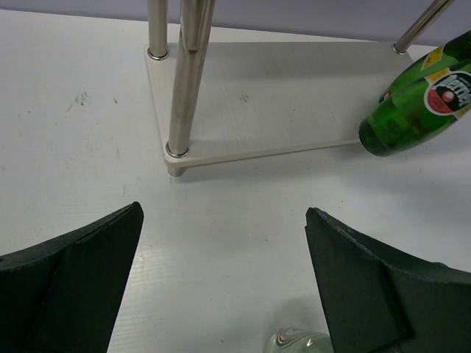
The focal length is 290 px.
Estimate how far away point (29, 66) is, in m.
0.43
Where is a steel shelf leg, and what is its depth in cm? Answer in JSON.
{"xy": [414, 29], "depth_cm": 51.5}
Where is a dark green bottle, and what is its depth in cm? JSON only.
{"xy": [429, 104], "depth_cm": 31.1}
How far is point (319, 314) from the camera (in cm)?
39.4
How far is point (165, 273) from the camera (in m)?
0.37
